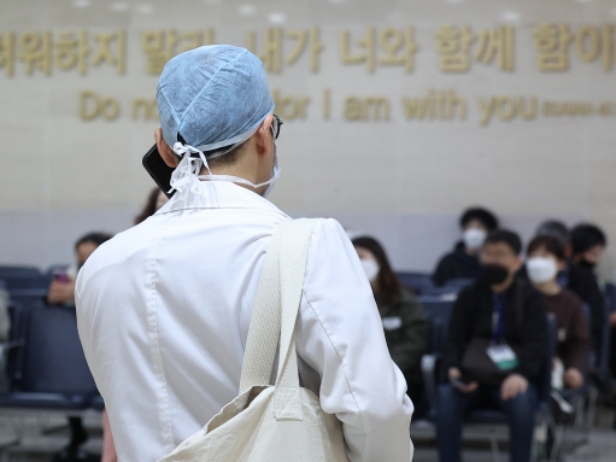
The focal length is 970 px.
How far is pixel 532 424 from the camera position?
546 cm

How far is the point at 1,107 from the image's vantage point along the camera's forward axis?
1002 centimetres

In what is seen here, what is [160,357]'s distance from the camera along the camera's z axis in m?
1.56

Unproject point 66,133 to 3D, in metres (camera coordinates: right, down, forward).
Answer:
(-2.49, -1.01, 10.01)

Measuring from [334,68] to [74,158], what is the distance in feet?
9.29

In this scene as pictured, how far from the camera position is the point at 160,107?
170cm

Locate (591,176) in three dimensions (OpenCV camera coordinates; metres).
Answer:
(2.75, -0.53, 9.36)

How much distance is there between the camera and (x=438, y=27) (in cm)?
947

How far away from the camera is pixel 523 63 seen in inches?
370

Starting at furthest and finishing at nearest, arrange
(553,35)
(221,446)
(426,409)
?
(553,35) > (426,409) > (221,446)

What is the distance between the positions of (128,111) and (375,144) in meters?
2.55

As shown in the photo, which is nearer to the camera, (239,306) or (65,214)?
(239,306)

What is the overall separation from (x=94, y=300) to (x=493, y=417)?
171 inches

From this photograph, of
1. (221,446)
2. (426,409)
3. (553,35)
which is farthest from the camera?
(553,35)

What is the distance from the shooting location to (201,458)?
1.44 metres

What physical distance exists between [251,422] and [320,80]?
842 cm

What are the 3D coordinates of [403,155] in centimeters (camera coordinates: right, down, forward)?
(95, -76, 962)

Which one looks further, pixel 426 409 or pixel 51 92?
pixel 51 92

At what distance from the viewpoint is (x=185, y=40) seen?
9778 mm

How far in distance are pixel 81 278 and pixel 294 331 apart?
1.45 feet

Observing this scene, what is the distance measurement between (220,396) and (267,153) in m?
0.43

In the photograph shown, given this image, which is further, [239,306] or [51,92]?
[51,92]

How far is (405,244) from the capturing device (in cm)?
960
